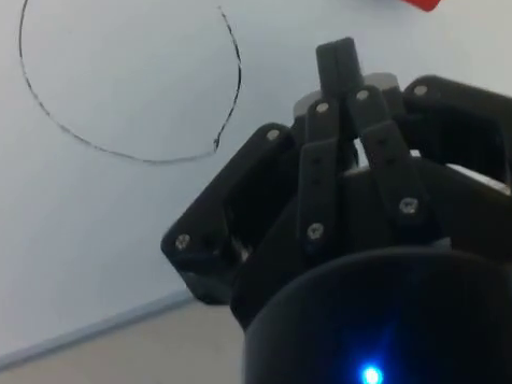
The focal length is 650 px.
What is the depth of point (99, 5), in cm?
38.7
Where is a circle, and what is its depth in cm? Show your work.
Position in the image: (128, 44)
Edges: (20, 23), (241, 78)
Apparent size = √((241 - 20)² + (78 - 23)²) = 228 px
Real size ≈ 13.6 cm
Depth = focal length · real size / apparent size = 650 · 13.6 / 228 = 38.8 cm
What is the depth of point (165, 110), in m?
0.428
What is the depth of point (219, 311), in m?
0.545
